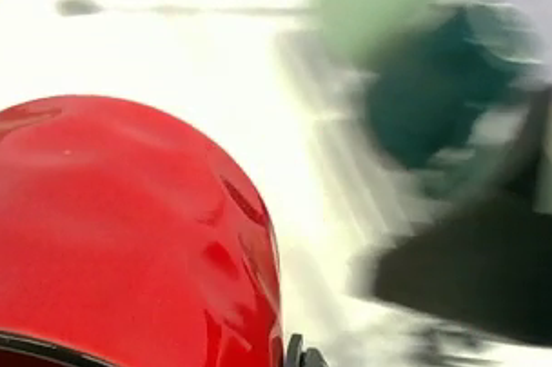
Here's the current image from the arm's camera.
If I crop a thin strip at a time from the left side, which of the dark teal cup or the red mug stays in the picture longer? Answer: The dark teal cup.
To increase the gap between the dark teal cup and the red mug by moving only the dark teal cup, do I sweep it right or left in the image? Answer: Right.
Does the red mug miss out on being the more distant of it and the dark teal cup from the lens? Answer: Yes.
